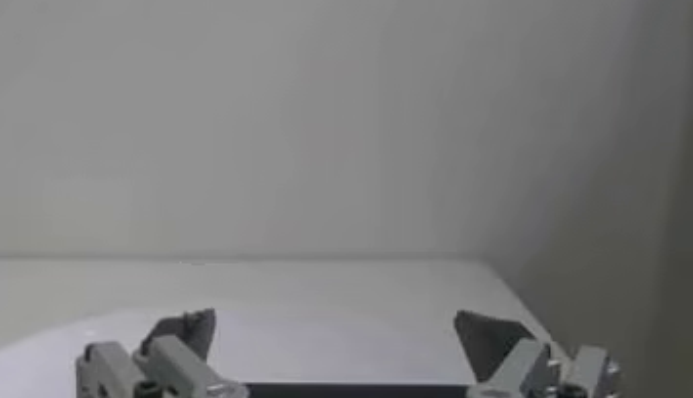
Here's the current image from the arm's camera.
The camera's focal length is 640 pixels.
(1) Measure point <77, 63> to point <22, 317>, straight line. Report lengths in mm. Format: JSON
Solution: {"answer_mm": 257}
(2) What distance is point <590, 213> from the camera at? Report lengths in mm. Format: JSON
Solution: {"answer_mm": 716}
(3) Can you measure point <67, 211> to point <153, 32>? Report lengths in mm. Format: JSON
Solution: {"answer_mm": 210}
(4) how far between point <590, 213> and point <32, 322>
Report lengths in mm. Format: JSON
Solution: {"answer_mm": 570}
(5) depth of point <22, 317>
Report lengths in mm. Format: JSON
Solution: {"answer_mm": 532}
